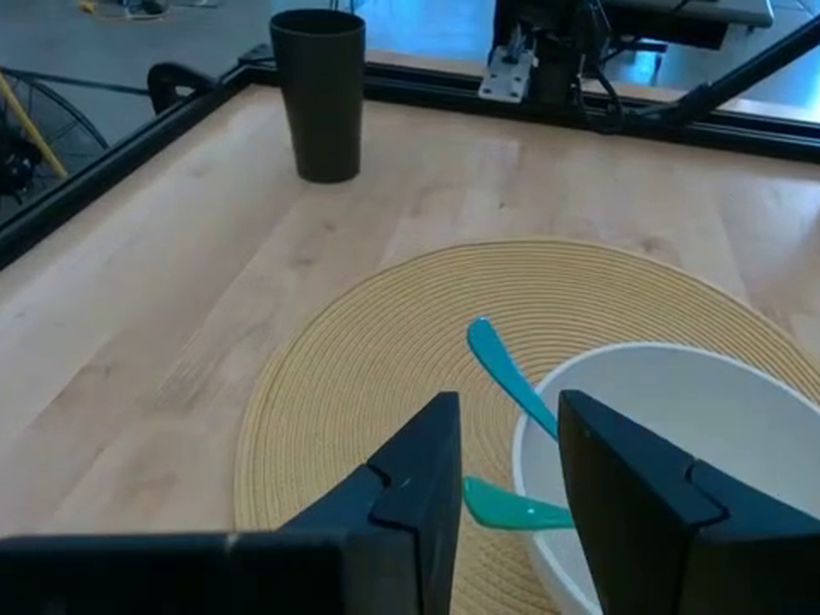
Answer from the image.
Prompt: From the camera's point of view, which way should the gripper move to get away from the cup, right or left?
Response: right

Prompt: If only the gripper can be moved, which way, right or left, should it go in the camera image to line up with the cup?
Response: left

